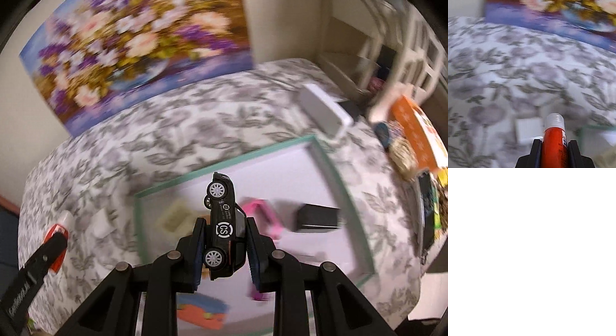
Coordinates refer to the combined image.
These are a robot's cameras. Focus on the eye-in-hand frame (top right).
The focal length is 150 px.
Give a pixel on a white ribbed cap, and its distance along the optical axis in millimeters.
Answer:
[555, 121], 123 millimeters

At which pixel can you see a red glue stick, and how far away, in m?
(554, 159), 0.088 m

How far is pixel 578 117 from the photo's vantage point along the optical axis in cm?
27.8

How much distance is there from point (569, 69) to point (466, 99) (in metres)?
0.241

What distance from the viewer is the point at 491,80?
307 mm

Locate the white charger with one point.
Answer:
(528, 129)

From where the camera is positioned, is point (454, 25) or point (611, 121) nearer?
point (611, 121)

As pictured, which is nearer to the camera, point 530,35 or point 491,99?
point 491,99

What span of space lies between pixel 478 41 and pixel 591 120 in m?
0.346

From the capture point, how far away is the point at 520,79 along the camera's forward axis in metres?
0.320

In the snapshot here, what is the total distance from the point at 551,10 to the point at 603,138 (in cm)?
34.9

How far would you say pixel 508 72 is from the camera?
1.039 ft

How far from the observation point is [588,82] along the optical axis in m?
0.331

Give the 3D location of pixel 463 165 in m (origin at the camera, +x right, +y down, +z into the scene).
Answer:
(-0.120, 0.130, 0.210)

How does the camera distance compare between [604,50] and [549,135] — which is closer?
[549,135]

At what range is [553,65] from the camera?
35.4 centimetres

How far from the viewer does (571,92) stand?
0.314 meters

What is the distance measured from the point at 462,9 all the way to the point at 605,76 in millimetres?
529

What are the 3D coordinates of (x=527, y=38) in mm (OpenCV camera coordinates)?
(-13, -125, 407)

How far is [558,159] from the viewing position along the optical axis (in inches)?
3.48
